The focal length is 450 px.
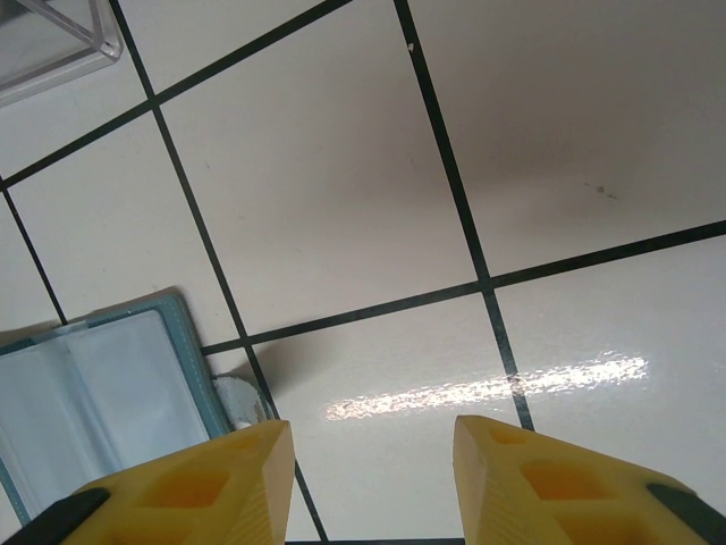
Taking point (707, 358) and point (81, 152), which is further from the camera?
point (81, 152)

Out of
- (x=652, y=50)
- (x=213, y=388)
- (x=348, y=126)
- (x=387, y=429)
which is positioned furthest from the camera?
(x=213, y=388)

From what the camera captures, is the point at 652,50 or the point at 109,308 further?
the point at 109,308

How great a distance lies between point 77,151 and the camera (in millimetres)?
189

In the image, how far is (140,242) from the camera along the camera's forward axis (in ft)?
0.62

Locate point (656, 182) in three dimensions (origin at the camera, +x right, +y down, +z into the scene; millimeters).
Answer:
(83, -27, 125)

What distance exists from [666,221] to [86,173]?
0.22m

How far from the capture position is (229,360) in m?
0.19

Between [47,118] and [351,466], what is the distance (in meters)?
0.20

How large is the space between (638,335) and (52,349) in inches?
9.91

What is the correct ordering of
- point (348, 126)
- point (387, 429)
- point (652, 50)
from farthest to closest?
point (387, 429) > point (348, 126) > point (652, 50)

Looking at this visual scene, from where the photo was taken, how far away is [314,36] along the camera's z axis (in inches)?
5.70

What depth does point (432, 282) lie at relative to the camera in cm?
15.3

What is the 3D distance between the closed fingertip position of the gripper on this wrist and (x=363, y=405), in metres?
0.08

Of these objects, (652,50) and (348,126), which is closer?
(652,50)

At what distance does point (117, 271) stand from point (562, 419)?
0.19 m

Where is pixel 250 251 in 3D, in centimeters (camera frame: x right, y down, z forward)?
(-4.4, -1.0, 17.4)

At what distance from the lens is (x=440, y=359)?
0.16 meters

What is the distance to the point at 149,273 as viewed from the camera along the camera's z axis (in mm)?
193

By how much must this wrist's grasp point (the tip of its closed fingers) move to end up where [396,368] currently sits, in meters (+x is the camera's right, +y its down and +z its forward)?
(0.010, -0.001, 0.073)

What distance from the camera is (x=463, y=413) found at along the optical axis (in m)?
0.16

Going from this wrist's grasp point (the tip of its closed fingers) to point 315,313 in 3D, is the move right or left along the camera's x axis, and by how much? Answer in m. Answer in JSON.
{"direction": "left", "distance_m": 0.020}

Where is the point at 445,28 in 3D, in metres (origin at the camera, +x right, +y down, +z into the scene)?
(0.025, -0.074, 0.132)

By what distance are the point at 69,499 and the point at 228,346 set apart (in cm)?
12.8

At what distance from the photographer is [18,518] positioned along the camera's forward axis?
0.26 meters

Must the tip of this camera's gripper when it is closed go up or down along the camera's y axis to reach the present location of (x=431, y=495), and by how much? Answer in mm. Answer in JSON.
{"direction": "down", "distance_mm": 52}
